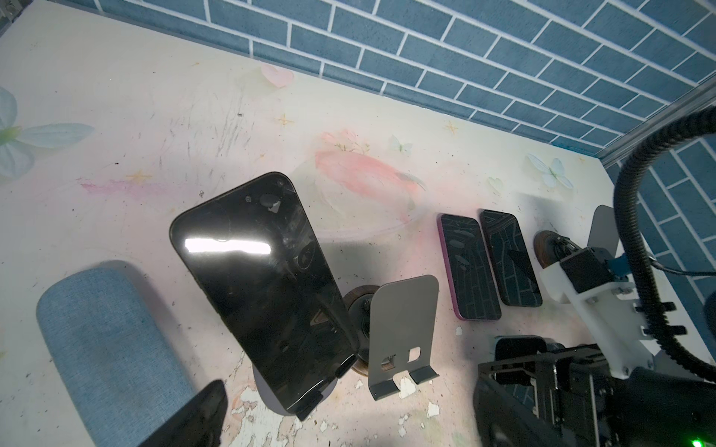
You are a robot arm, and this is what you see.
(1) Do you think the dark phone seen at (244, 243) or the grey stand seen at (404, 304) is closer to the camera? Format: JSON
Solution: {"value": "dark phone"}
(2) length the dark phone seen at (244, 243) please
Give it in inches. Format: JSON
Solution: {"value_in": 5.7}
